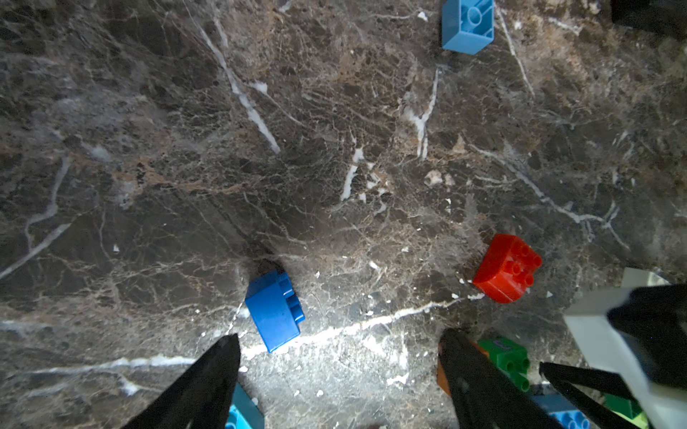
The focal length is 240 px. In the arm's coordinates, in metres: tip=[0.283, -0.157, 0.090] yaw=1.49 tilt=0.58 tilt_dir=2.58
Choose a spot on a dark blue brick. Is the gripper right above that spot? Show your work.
Dark blue brick: at (274, 310)
Spot straight below the gripper: (306, 289)
Offset right in the image ≈ -0.022 m
Offset up in the image ≈ -0.001 m
Image right, in the arm's axes = (cos(yaw), sin(yaw)) = (cos(1.49), sin(1.49)) = (0.081, 0.997)
Image up, in the arm's axes = (-sin(yaw), cos(yaw)) = (-0.997, 0.081)
Move = offset right · image right + offset up · image up = -0.022 · (0.081, 0.997) + (-0.001) · (-0.997, 0.081) = (-0.001, -0.022) m
Goal = tip + move = (0.283, -0.157) + (-0.001, -0.022) = (0.282, -0.179) m
Distance to move = √((-0.001)² + (-0.022)²) = 0.022 m
Lined up (within 0.02 m)? 0.022 ≥ 0.02, so no
